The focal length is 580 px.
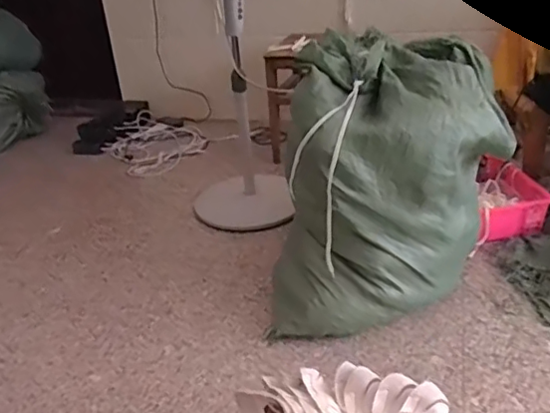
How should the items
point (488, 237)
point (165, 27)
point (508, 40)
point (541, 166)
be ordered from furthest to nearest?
1. point (165, 27)
2. point (508, 40)
3. point (541, 166)
4. point (488, 237)

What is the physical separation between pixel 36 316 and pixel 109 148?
3.079ft

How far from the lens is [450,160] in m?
1.157

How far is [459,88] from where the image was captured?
1178mm

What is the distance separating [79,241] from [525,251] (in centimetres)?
126.2

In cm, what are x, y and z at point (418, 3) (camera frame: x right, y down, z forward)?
(55.5, -78.1, 223.4)

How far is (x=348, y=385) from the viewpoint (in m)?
0.881

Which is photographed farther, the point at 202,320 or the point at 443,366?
the point at 202,320

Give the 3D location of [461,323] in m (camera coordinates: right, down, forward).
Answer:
(0.433, 0.271, 1.343)

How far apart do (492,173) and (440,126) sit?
77.4 cm

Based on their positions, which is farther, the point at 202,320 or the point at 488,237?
the point at 488,237

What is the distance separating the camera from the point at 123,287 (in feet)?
5.013

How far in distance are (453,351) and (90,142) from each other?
1.563 metres

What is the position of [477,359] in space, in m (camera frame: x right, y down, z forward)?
(0.437, 0.330, 1.250)

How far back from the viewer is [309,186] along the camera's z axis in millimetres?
1238

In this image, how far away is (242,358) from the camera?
128.3cm

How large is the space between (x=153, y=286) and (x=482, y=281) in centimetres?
84.5

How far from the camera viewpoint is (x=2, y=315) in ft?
4.702

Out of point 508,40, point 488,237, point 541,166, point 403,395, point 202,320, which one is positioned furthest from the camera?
point 508,40

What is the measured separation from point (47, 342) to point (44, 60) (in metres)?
1.501

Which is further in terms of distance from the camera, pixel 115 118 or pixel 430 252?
pixel 115 118

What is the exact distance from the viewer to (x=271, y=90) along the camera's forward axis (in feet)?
6.779

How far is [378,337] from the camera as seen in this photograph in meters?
1.324
